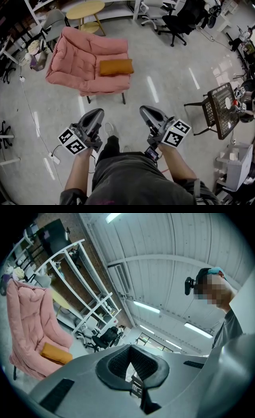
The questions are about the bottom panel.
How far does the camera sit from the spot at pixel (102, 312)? 301.1 centimeters
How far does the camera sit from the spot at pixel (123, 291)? 281.1 centimeters
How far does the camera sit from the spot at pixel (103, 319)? 304.5 centimeters
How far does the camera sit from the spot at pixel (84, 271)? 167.9 centimeters
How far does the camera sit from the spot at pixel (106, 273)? 234.2 centimeters
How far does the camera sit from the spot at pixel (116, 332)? 235.8 centimeters
